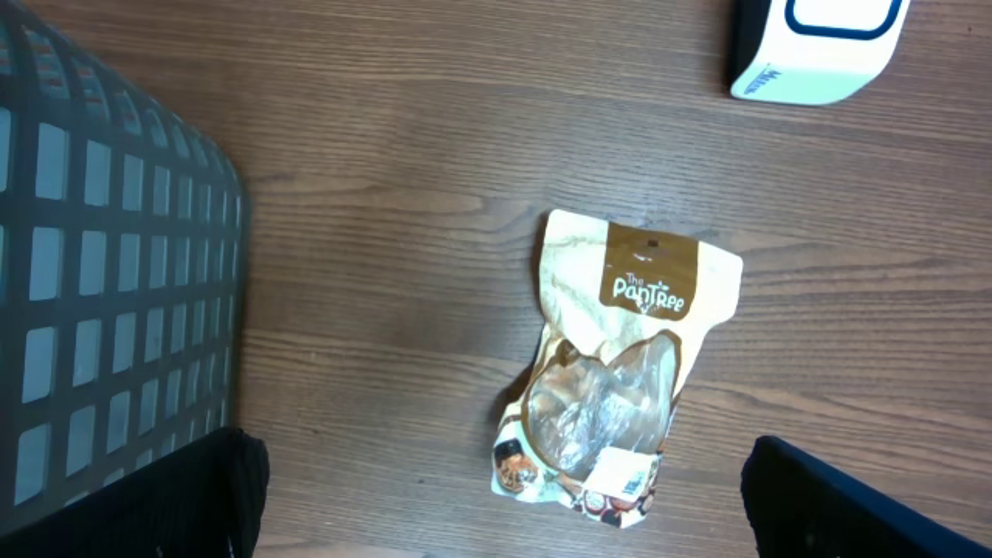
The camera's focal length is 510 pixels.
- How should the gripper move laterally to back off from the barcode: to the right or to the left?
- Left.
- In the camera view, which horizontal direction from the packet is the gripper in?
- Left.
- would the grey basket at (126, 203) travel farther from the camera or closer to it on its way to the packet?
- Farther.
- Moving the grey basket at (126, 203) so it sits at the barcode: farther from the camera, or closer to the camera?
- Farther.
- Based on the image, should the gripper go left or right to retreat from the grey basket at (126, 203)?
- Right.
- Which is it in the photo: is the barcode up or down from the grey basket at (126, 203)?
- Down.
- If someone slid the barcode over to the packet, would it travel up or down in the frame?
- Up.
